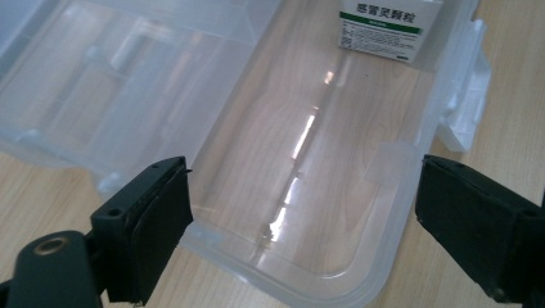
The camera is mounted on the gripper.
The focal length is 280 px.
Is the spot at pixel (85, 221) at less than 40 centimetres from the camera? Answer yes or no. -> yes
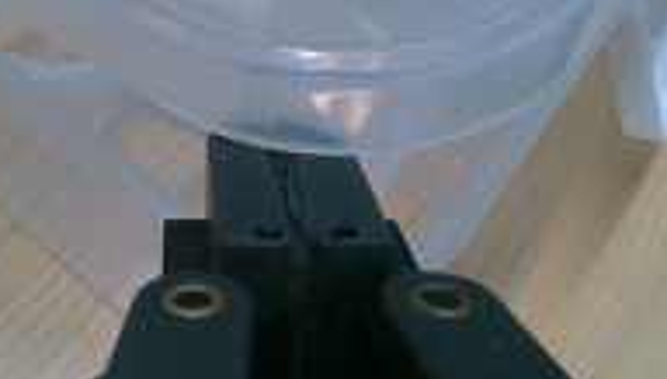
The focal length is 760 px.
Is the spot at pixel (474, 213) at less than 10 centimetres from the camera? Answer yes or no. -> no
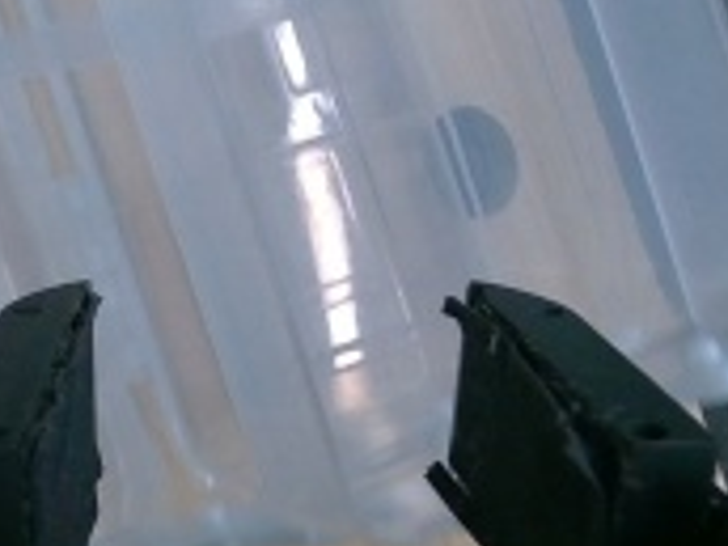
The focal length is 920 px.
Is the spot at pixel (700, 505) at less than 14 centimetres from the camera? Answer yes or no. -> yes
